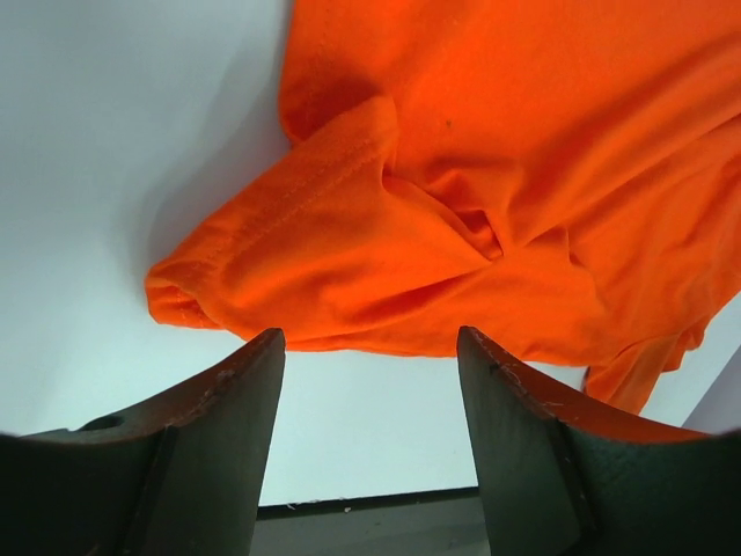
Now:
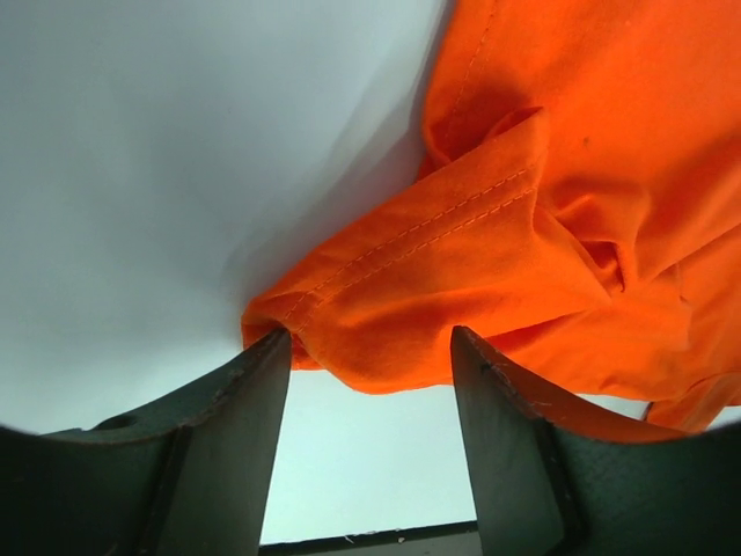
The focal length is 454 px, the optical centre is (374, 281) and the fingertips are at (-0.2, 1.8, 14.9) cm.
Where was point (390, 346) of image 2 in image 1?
[279, 305]
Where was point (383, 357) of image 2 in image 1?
[274, 315]
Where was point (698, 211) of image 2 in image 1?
[565, 181]
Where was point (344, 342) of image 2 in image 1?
[238, 303]
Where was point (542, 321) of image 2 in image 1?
[429, 283]
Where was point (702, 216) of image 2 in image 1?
[569, 186]
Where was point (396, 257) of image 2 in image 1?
[274, 223]
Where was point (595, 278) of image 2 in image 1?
[468, 243]
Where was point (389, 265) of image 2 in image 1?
[270, 231]
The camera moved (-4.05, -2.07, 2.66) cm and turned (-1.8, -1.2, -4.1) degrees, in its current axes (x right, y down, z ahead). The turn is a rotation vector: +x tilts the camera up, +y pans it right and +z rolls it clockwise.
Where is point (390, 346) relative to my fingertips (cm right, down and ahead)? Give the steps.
In image 1: (279, 305)
Lens distortion: small
With the camera's turn undone = (279, 305) rotated by (1.8, 1.2, 4.1) degrees = (288, 284)
Shift in x = 288 - 390 = -102 px
Pixels from centre = 288 - 374 = -86 px
Depth = (focal length * move right - pixels from centre * move ahead) / shift = (454 * (-4.05) - (-86) * 2.66) / (-102) = (-1838.7 - (-228.76)) / (-102) = -1609.94 / (-102) = 15.8 cm
Right of the camera = (x - centre x) * depth / focal length = (390 - 374) * 15.8 / 454 = 0.6 cm
Down from the camera = (y - centre y) * depth / focal length = (346 - 281) * 15.8 / 454 = 2.3 cm
From the fingertips = (right, down, depth) - fingertips = (0.6, 2.3, 15.8) - (-0.2, 1.8, 14.9) = (0.8, 0.5, 0.9) cm
Between the fingers? yes
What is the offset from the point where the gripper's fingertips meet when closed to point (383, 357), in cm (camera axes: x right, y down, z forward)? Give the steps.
In image 1: (274, 315)
Lens distortion: small
With the camera's turn undone = (274, 315) rotated by (1.8, 1.2, 4.1) degrees = (282, 294)
Shift in x = 282 - 383 = -101 px
Pixels from centre = 282 - 374 = -92 px
Depth = (focal length * move right - pixels from centre * move ahead) / shift = (454 * (-4.05) - (-92) * 2.66) / (-101) = (-1838.7 - (-244.72)) / (-101) = -1593.98 / (-101) = 15.8 cm
Right of the camera = (x - centre x) * depth / focal length = (383 - 374) * 15.8 / 454 = 0.3 cm
Down from the camera = (y - centre y) * depth / focal length = (357 - 281) * 15.8 / 454 = 2.6 cm
From the fingertips = (right, down, depth) - fingertips = (0.3, 2.6, 15.8) - (-0.2, 1.8, 14.9) = (0.5, 0.8, 0.9) cm
Between the fingers? maybe
